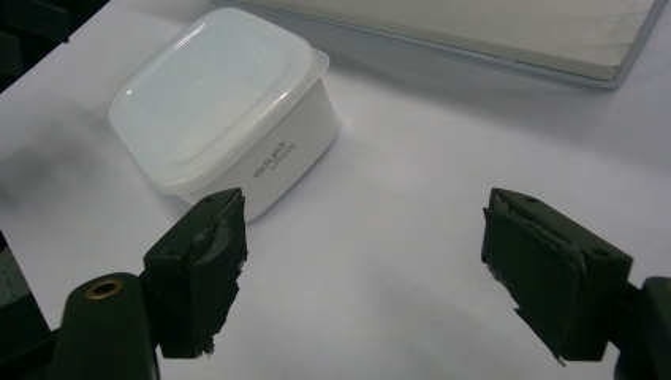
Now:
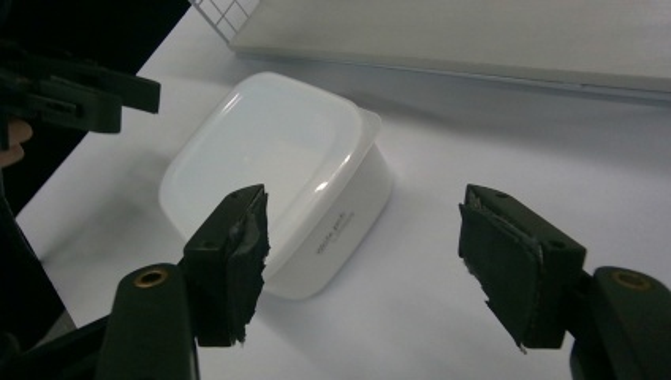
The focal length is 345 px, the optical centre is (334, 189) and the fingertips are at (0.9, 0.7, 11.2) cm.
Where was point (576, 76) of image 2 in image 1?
[515, 53]
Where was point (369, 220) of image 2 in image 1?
[311, 158]
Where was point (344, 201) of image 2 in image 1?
[285, 129]
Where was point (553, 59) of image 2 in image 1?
[494, 34]
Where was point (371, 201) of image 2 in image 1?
[314, 138]
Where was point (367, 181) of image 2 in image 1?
[312, 115]
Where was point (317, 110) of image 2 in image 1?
[272, 44]
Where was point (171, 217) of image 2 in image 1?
[119, 131]
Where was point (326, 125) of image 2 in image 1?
[277, 59]
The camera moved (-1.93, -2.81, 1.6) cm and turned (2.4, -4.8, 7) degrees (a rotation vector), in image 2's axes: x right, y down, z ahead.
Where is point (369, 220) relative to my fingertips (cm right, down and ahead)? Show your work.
Same point in image 1: (311, 158)
Lens distortion: small
Without the rotation = (311, 158) rotated by (-2.4, 4.8, -7) degrees = (337, 174)
Shift in y = 174 - 220 = -46 px
Pixels from centre = 174 - 189 = -15 px
Depth = (focal length × move down - pixels from centre × move ahead) / shift = (345 × (-2.81) - (-15) × 1.6) / (-46) = (-969.45 - (-24)) / (-46) = -945.45 / (-46) = 20.6 cm
Right of the camera = (x - centre x) × depth / focal length = (369 - 334) × 20.6 / 345 = 2.1 cm
Down from the camera = (y - centre y) × depth / focal length = (220 - 189) × 20.6 / 345 = 1.9 cm
From the fingertips = (right, down, depth) - fingertips = (2.1, 1.9, 20.6) - (0.9, 0.7, 11.2) = (1.2, 1.2, 9.4) cm
Between the fingers? no
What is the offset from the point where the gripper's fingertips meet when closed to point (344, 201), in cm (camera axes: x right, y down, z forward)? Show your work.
Same point in image 1: (285, 129)
Lens distortion: small
Without the rotation = (285, 129) rotated by (-2.4, 4.8, -7) degrees = (308, 149)
Shift in y = 149 - 201 = -52 px
Pixels from centre = 149 - 189 = -40 px
Depth = (focal length × move down - pixels from centre × move ahead) / shift = (345 × (-2.81) - (-40) × 1.6) / (-52) = (-969.45 - (-64)) / (-52) = -905.45 / (-52) = 17.4 cm
Right of the camera = (x - centre x) × depth / focal length = (344 - 334) × 17.4 / 345 = 0.5 cm
Down from the camera = (y - centre y) × depth / focal length = (201 - 189) × 17.4 / 345 = 0.6 cm
From the fingertips = (right, down, depth) - fingertips = (0.5, 0.6, 17.4) - (0.9, 0.7, 11.2) = (-0.4, -0.1, 6.2) cm
Between the fingers? no
